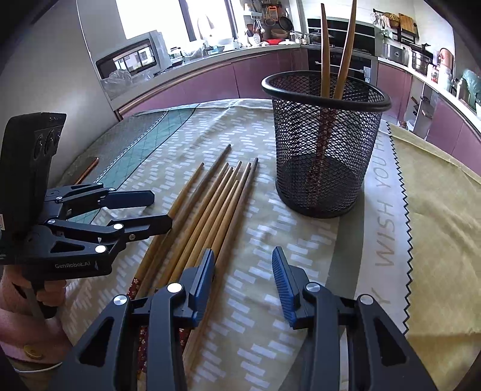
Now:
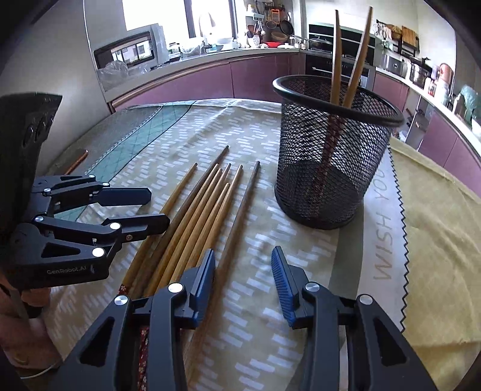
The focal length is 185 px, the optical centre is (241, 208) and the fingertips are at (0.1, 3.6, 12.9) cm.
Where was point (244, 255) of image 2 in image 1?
[246, 246]
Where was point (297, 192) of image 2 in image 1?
[295, 184]
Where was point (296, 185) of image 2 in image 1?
[294, 177]
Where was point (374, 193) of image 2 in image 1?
[375, 181]
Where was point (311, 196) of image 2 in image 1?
[309, 187]
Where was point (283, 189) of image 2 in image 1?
[283, 181]
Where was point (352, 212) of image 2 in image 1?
[352, 200]
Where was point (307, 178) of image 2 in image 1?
[303, 171]
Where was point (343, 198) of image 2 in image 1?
[341, 187]
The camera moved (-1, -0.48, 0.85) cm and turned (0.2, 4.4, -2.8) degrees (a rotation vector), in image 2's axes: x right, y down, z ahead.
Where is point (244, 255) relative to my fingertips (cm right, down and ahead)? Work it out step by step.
Match in image 1: (246, 246)
Lens distortion: small
Without the rotation = (246, 246) rotated by (-0.2, -4.4, 2.8) degrees = (230, 247)
Parallax in x = 230 - 244 = -14 px
Pixels from centre = 230 - 241 = -11 px
Depth = (focal length * move right - pixels from centre * move ahead) / parallax = (185 * (-1) - (-11) * 0.85) / (-14) = (-185 - (-9.35)) / (-14) = -175.65 / (-14) = 12.5 cm
Right of the camera = (x - centre x) * depth / focal length = (244 - 241) * 12.5 / 185 = 0.2 cm
Down from the camera = (y - centre y) * depth / focal length = (255 - 208) * 12.5 / 185 = 3.2 cm
From the fingertips = (right, down, depth) - fingertips = (0.2, 3.2, 12.5) - (0.1, 3.6, 12.9) = (0.1, -0.4, -0.4) cm
Between the fingers? yes
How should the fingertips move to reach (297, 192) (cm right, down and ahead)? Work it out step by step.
Match in image 1: (295, 184)
Lens distortion: small
Without the rotation = (295, 184) rotated by (-0.2, -4.4, 2.8) degrees = (281, 187)
Parallax in x = 281 - 297 = -16 px
Pixels from centre = 281 - 241 = 40 px
Depth = (focal length * move right - pixels from centre * move ahead) / parallax = (185 * (-1) - 40 * 0.85) / (-16) = (-185 - 34) / (-16) = -219 / (-16) = 13.7 cm
Right of the camera ≈ 4.3 cm
Down from the camera ≈ -1.2 cm
From the fingertips = (right, down, depth) - fingertips = (4.3, -1.2, 13.7) - (0.1, 3.6, 12.9) = (4.2, -4.8, 0.8) cm
Between the fingers? no
